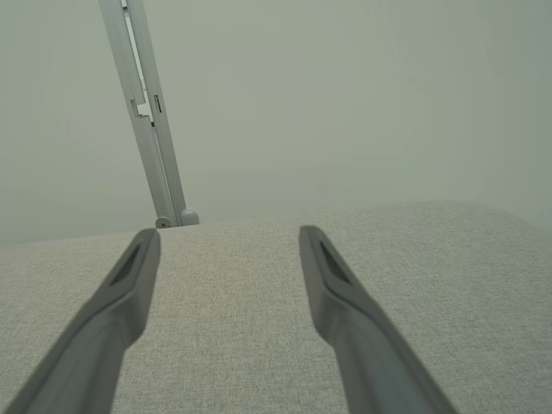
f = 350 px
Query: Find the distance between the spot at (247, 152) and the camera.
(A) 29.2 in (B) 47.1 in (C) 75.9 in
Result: (A) 29.2 in
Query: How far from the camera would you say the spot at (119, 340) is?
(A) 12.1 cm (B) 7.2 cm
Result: (B) 7.2 cm
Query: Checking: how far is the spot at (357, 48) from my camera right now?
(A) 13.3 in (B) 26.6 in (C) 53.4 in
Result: (B) 26.6 in
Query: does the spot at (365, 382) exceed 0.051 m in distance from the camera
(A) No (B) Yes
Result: (B) Yes
